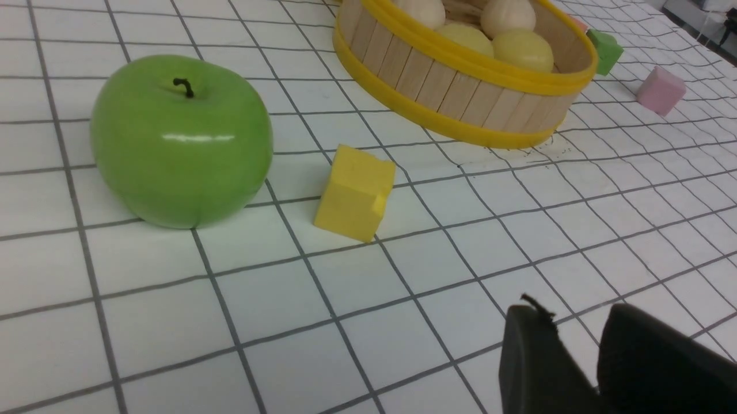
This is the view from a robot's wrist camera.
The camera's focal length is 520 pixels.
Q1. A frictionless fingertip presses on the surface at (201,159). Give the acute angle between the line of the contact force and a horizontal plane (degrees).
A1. 27

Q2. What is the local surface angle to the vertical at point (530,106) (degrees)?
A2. 4

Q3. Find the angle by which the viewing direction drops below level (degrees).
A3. 41

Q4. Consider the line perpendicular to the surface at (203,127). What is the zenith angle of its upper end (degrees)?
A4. 33

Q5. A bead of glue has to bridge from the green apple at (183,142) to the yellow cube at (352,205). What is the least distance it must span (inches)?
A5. 1.3

